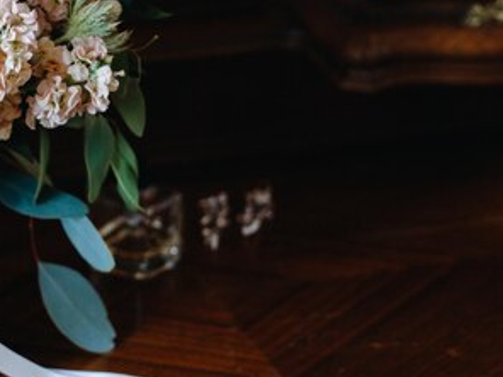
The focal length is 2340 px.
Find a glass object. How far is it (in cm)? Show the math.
Location: (146, 235)
Edge pixels: (121, 275), (172, 192)
Size in the image = √((172 - 121)² + (275 - 192)²) = 97 px
True size ≈ 7.1 cm
Distance = focal length · true size / size in the image = 2340 · 7.1 / 97 = 171.3 cm
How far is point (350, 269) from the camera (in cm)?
169.4
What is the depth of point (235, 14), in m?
1.896
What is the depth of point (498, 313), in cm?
162.7
